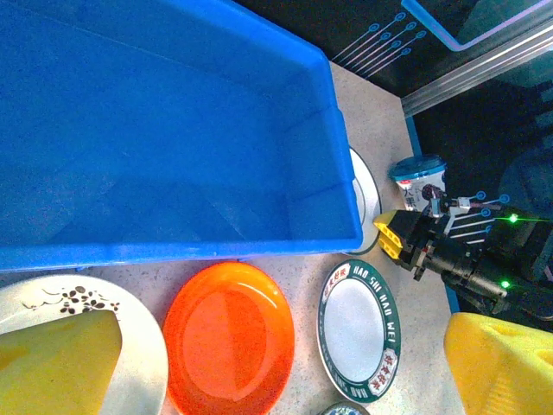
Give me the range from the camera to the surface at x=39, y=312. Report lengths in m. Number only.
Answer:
0.236
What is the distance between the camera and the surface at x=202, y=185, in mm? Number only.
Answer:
353
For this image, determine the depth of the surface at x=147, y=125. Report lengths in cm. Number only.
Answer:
32.9
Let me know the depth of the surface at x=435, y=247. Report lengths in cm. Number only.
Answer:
46.7
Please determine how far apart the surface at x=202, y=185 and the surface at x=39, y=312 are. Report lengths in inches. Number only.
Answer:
7.0
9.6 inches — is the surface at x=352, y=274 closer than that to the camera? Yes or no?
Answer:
no
